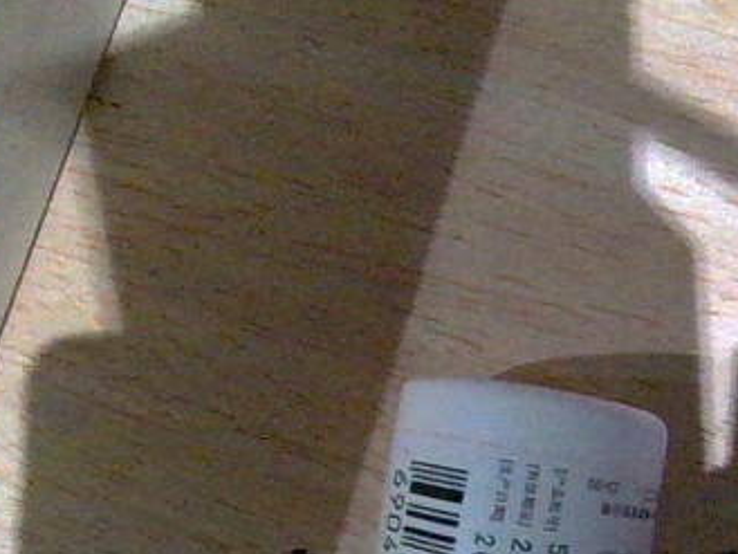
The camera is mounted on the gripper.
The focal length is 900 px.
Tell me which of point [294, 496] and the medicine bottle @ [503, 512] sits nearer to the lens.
the medicine bottle @ [503, 512]

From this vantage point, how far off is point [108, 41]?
about 128 millimetres

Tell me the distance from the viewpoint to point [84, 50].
about 123 millimetres

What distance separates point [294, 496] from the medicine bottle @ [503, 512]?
about 38 millimetres

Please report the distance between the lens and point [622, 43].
about 118 millimetres

